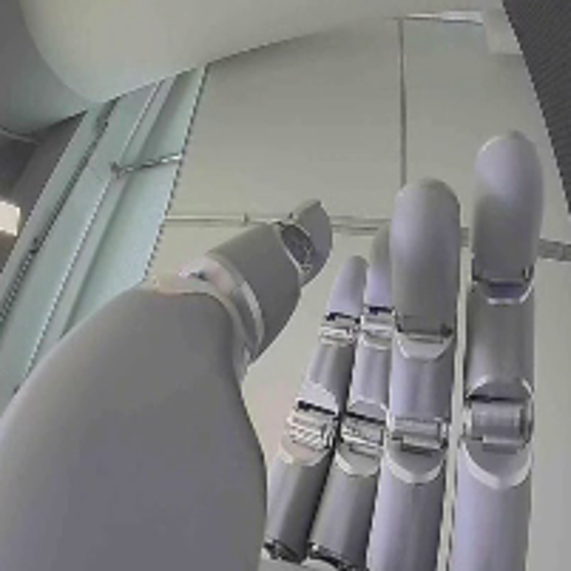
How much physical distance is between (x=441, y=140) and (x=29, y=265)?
69.29 inches

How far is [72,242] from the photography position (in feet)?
5.76

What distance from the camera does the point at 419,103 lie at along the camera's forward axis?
1417 mm

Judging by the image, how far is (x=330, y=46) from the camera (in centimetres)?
169.0

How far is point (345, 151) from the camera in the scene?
137.7 centimetres

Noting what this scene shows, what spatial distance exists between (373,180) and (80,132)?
150.0 cm

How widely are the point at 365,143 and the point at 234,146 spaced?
51.3 centimetres

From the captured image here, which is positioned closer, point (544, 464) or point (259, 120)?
point (544, 464)

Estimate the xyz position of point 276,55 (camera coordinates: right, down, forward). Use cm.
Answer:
(-2.2, -88.1, 174.7)

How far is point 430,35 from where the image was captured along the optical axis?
159.7 centimetres

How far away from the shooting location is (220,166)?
4.880 feet

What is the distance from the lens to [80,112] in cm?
182.3

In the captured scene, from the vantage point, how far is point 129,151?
7.005 ft

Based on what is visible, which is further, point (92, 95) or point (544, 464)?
point (92, 95)

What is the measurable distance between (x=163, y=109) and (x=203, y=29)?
1040 mm

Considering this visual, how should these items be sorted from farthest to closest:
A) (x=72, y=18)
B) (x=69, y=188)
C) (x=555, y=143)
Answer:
(x=69, y=188) → (x=72, y=18) → (x=555, y=143)

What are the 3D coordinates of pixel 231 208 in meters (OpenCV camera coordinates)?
(-0.191, -0.223, 1.374)

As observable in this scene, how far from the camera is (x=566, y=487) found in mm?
800

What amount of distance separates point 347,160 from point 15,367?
1513 millimetres

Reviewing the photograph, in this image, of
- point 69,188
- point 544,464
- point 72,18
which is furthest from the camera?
point 69,188

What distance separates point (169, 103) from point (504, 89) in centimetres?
185.3

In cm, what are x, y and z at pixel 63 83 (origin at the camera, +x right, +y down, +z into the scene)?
(-96.7, -75.8, 148.0)

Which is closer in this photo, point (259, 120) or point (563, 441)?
point (563, 441)
